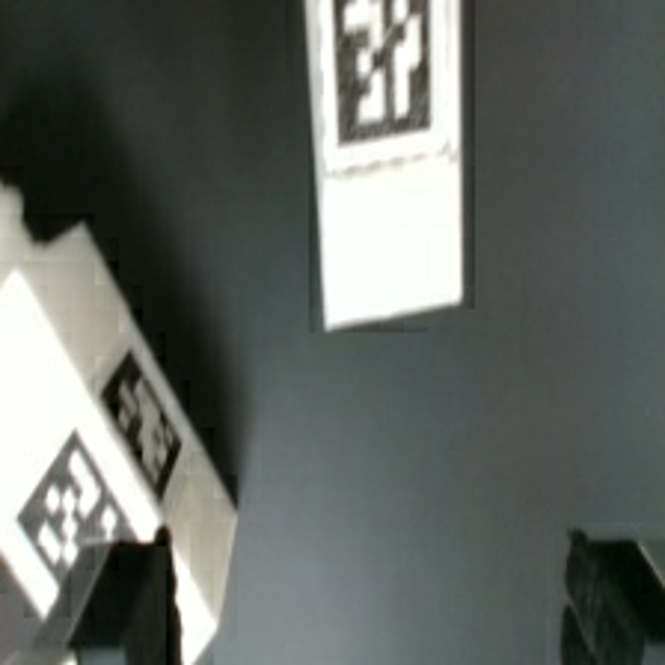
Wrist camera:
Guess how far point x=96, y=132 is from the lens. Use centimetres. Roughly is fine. 12
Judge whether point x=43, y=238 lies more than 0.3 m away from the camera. no
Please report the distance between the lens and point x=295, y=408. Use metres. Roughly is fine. 0.14
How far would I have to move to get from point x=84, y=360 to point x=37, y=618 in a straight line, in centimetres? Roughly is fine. 7
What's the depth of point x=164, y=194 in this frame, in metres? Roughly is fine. 0.13
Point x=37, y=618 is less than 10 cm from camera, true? no
